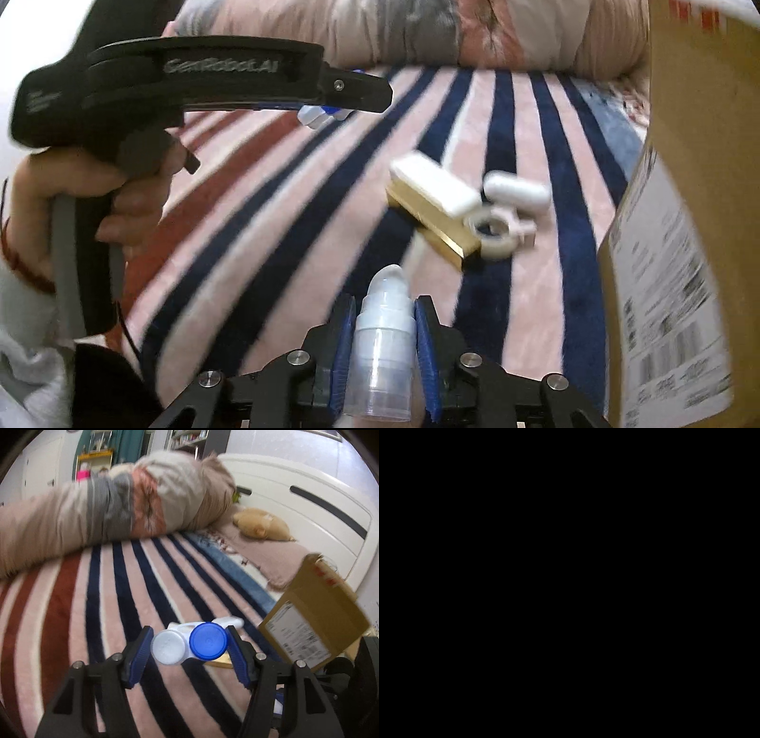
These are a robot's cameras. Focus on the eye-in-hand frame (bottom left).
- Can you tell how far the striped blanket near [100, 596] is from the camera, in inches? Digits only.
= 10.3
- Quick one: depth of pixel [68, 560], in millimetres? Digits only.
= 327
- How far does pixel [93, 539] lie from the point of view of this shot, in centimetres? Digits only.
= 36.7
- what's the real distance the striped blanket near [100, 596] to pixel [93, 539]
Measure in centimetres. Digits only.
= 23.3
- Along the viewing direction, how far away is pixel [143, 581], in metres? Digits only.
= 0.323
